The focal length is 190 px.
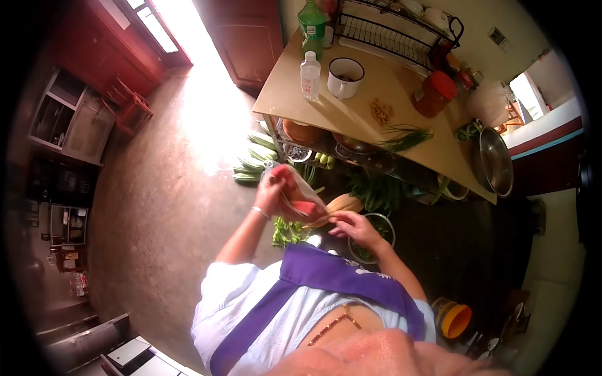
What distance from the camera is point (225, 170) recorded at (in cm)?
146.3

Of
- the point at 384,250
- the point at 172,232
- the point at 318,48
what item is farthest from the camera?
the point at 172,232

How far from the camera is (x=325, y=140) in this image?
101.9 centimetres

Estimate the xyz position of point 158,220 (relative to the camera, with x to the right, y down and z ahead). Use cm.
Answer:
(-129.4, 20.1, 143.9)

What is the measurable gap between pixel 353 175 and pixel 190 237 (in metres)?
1.41

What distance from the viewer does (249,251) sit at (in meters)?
0.47

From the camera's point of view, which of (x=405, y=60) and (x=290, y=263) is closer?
(x=290, y=263)

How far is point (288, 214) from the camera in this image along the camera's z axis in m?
0.54

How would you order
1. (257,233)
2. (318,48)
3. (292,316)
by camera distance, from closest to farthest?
(292,316)
(257,233)
(318,48)

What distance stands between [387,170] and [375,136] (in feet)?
1.23

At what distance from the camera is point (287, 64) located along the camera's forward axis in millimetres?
678

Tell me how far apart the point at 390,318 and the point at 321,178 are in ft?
4.29

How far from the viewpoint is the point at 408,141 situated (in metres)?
0.64

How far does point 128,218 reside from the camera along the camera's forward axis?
146.2cm

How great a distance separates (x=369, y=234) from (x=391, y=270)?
0.10 m

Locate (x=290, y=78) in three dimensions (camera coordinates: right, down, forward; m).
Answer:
(-0.029, -0.489, 0.672)

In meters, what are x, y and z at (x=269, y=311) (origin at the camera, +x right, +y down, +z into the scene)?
(-0.036, 0.142, 0.214)

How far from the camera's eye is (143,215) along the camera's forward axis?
1.43 meters

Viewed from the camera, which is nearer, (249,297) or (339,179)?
(249,297)

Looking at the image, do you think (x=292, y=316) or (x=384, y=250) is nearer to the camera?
(x=292, y=316)

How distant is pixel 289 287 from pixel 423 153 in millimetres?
705

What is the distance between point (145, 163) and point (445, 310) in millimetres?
3187

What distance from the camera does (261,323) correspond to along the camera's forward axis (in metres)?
0.20
